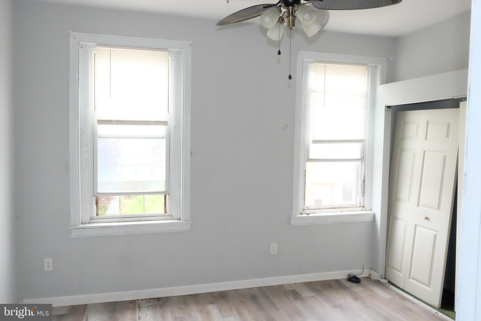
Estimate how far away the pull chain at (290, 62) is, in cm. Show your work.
Edges: (290, 29), (290, 80)
True size ~ 31.6 cm
Size in pixels = 80 - 29 = 51 px
Focal length ~ 360 px
Depth = focal length * true size / size in pixels = 360 * 31.6 / 51 = 223.1 cm
